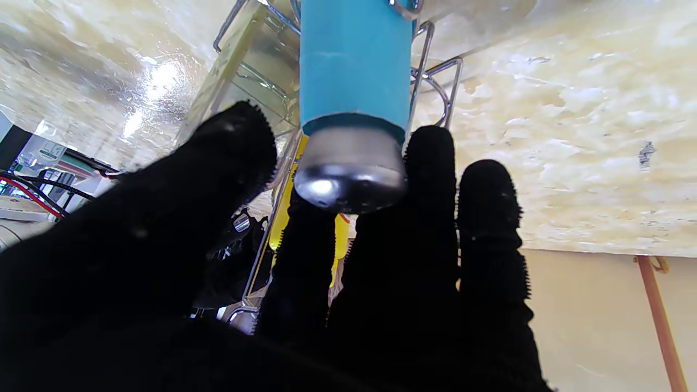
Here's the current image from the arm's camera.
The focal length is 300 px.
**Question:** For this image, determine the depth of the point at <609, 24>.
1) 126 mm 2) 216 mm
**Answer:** 1) 126 mm

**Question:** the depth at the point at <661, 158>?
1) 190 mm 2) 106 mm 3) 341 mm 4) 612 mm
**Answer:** 1) 190 mm

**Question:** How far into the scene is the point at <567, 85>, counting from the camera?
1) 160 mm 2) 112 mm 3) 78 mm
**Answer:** 1) 160 mm

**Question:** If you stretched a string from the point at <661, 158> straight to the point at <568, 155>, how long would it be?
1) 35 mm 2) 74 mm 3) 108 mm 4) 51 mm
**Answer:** 4) 51 mm

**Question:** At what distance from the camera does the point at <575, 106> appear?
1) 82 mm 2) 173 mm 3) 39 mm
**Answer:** 2) 173 mm

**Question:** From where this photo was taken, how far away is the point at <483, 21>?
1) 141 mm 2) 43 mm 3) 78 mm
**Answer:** 1) 141 mm

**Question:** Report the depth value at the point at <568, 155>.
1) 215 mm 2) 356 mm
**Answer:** 1) 215 mm

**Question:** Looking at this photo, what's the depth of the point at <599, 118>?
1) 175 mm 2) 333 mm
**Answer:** 1) 175 mm

